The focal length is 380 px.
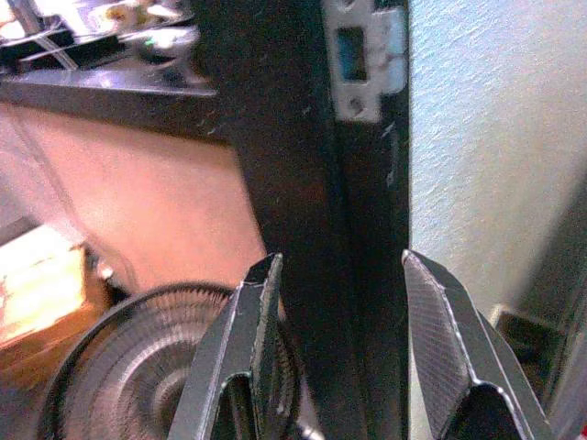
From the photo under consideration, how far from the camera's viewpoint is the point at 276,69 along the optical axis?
0.226 meters

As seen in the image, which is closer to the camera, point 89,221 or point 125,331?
point 125,331

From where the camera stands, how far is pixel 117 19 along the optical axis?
1.008m

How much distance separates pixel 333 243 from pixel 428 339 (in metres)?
0.206

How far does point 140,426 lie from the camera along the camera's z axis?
0.456 metres

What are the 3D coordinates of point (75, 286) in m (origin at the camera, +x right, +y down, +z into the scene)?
(-0.608, 0.182, 1.016)

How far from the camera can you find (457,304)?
0.263ft

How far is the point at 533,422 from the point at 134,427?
0.508m

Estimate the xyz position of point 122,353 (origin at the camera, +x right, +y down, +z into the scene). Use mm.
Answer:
(-216, 165, 459)

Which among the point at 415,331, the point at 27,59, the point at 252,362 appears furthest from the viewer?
the point at 27,59

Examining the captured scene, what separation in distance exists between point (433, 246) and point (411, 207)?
0.088m

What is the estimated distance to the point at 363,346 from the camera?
1.217ft

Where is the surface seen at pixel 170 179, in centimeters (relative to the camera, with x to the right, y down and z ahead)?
(-19.0, -6.1, 55.7)

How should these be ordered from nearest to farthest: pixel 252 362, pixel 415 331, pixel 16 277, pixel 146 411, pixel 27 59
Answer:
pixel 252 362 → pixel 415 331 → pixel 146 411 → pixel 27 59 → pixel 16 277

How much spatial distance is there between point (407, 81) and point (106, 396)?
474 mm

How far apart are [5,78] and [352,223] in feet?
2.805

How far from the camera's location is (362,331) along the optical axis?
1.168ft

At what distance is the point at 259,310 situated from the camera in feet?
0.265

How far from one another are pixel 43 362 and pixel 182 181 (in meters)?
0.774

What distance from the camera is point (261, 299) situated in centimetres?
8.4

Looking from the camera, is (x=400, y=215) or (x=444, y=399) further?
(x=400, y=215)

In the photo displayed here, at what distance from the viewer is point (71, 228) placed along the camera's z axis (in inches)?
42.53

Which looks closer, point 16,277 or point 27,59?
point 27,59
